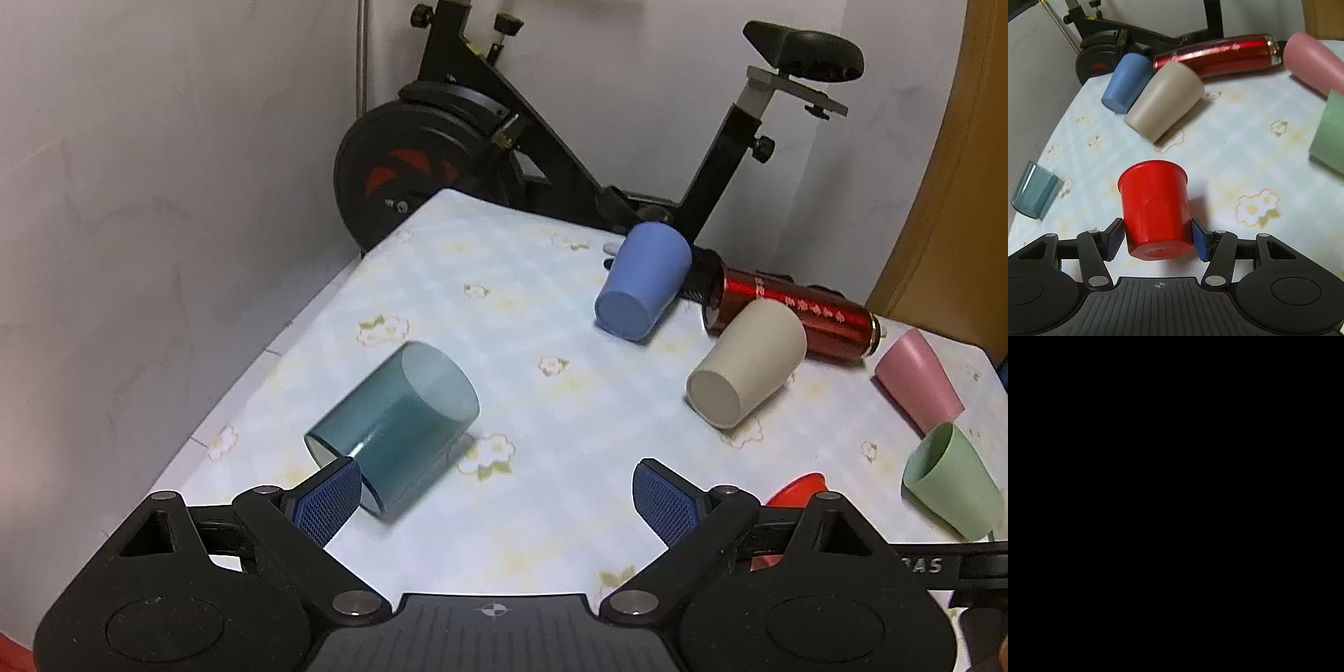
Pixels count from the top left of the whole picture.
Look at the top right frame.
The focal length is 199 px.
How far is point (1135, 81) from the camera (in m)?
0.307
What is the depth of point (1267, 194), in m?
0.175
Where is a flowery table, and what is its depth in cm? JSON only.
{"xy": [1233, 160], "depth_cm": 20.7}
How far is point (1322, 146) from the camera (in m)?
0.130
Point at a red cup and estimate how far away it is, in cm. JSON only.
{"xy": [1155, 208], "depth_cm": 12.4}
